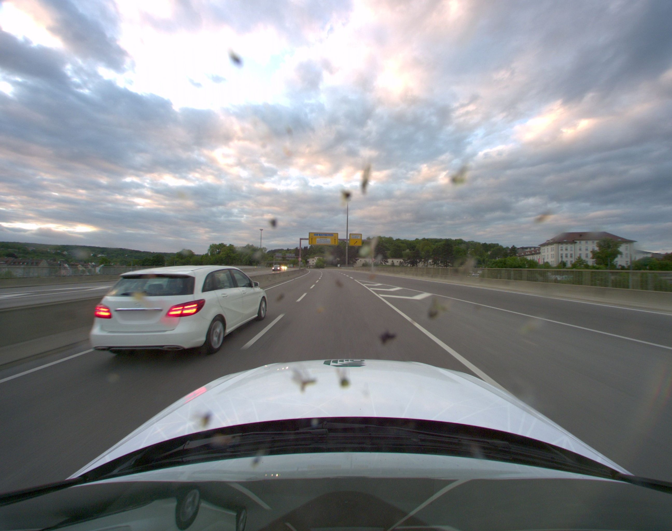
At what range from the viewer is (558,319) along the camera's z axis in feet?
22.6

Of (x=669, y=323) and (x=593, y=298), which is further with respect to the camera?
(x=593, y=298)

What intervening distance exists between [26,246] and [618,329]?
10625 millimetres

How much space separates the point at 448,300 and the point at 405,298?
1.76 metres

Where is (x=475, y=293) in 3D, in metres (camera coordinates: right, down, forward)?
(6.90, 1.49, 12.83)

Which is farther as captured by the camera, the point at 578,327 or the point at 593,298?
the point at 593,298

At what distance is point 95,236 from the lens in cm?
310

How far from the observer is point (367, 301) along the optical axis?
10.5 m

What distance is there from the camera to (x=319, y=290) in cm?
1486

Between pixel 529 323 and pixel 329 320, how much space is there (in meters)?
5.14

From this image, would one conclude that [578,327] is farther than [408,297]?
No

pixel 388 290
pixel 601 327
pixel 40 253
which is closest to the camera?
pixel 40 253

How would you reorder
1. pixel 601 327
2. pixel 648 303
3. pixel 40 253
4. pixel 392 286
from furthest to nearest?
1. pixel 392 286
2. pixel 648 303
3. pixel 601 327
4. pixel 40 253

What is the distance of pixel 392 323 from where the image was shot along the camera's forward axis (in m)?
6.51

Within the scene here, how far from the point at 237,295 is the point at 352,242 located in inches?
1759

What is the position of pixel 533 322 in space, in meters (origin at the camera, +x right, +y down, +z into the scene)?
(4.93, 1.49, 6.43)

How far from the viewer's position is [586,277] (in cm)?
1326

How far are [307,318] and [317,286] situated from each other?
33.9 ft

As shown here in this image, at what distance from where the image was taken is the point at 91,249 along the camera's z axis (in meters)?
3.07

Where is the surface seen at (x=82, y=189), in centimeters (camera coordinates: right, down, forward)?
(-319, -91, 310)

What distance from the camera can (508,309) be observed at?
835cm

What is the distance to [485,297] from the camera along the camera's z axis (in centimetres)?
1123

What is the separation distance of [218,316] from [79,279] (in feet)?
6.24
